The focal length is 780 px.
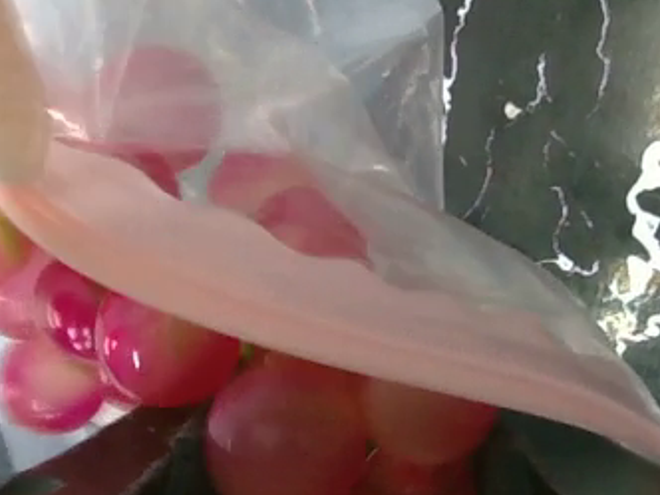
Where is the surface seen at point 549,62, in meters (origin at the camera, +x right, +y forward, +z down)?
(0.075, 0.261, -0.063)

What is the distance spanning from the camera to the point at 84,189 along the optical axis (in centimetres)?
10.9

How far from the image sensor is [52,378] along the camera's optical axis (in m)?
0.127

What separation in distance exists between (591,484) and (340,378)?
1.60 inches

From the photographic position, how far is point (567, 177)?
10.53 inches

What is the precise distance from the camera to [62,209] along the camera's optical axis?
104 mm

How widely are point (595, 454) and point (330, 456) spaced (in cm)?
3.4

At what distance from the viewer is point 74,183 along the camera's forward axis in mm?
109

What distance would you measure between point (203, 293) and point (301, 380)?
17 mm

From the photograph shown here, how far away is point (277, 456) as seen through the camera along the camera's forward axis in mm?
100

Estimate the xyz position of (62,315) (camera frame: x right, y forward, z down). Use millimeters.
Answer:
(-41, 121, 10)

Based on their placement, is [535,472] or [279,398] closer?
[535,472]

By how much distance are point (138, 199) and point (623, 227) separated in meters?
0.194

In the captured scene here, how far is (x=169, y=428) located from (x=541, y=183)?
208 mm

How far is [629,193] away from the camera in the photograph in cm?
25.4

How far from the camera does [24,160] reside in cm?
10.6

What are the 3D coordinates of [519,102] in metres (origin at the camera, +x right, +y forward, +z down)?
(0.067, 0.273, -0.051)

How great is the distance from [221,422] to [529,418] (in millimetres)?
39

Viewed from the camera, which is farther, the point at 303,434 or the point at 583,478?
the point at 303,434

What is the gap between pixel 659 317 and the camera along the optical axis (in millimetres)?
258
